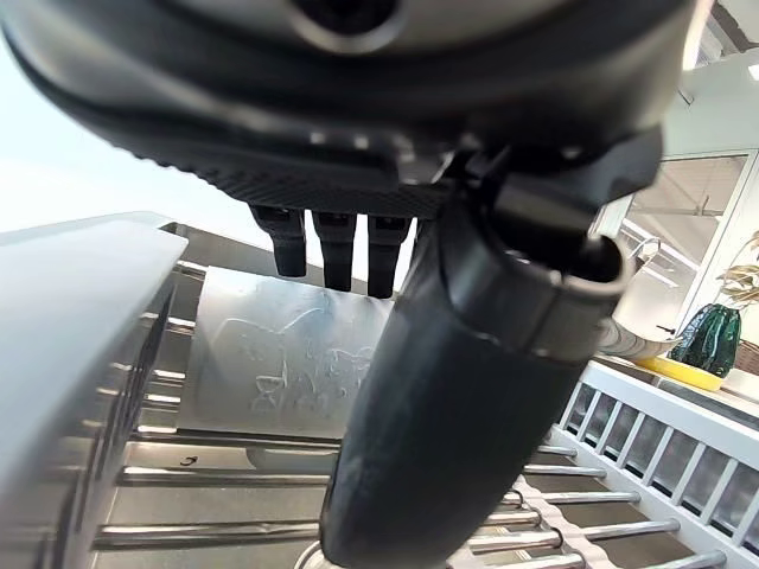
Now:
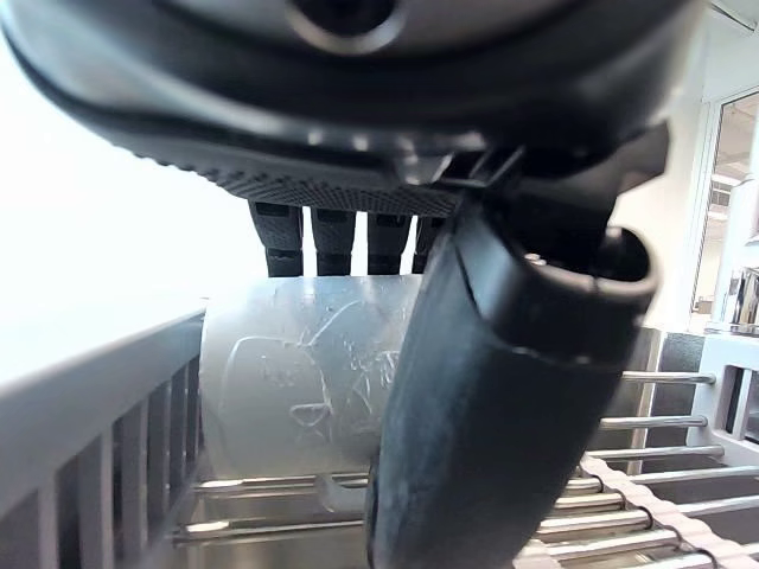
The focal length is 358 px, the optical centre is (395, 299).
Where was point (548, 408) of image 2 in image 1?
on the gripper
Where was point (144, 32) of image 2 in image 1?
on the gripper
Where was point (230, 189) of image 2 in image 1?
on the gripper
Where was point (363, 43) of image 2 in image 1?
on the gripper
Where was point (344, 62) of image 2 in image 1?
on the gripper
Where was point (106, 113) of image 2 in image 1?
on the gripper
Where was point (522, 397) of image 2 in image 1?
on the gripper
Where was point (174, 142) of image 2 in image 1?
on the gripper
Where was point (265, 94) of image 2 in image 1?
on the gripper
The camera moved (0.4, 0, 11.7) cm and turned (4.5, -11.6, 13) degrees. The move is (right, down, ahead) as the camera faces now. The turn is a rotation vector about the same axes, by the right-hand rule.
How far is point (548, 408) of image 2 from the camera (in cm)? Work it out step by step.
Same point in image 1: it moves with the camera, so can't triangulate
Depth by eye ≈ 5.3 cm
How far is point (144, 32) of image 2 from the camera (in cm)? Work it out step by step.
Same point in image 1: it moves with the camera, so can't triangulate
Depth by eye ≈ 4.1 cm
